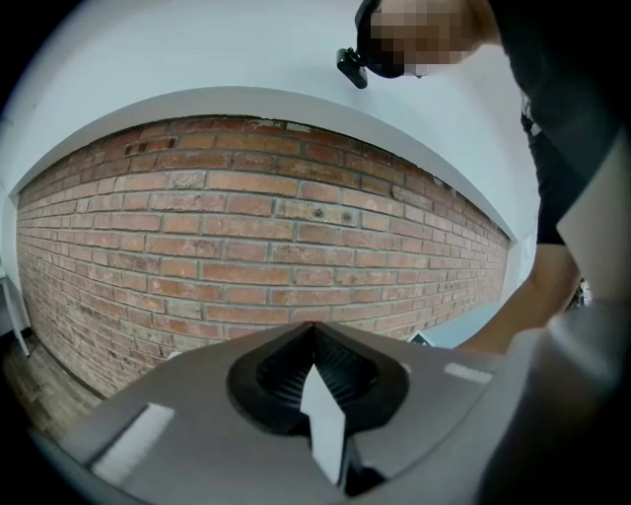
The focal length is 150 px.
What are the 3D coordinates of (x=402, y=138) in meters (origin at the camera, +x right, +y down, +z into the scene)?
(0.238, -0.304, 0.305)

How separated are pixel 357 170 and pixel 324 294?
1.258 feet

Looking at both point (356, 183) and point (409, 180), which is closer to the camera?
point (356, 183)

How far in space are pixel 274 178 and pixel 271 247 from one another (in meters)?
0.179

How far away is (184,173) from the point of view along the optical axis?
0.949ft

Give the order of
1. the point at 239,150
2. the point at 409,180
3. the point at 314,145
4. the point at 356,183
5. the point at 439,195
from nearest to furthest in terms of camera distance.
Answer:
the point at 239,150
the point at 314,145
the point at 356,183
the point at 409,180
the point at 439,195

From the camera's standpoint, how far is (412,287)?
510mm

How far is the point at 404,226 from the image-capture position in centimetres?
47.1

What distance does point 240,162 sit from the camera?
325 mm

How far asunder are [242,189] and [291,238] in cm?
17.7

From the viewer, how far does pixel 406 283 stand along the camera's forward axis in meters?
0.499

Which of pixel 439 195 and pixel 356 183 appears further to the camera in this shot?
pixel 439 195

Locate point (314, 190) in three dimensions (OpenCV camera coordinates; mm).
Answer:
(1, -164, 381)

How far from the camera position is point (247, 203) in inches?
13.50

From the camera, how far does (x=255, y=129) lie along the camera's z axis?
1.055ft

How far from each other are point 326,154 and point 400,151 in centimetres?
23.0

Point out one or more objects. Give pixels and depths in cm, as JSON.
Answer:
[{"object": "brick wall", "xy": [246, 238], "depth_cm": 35.0}]

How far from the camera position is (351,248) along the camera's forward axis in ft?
1.395
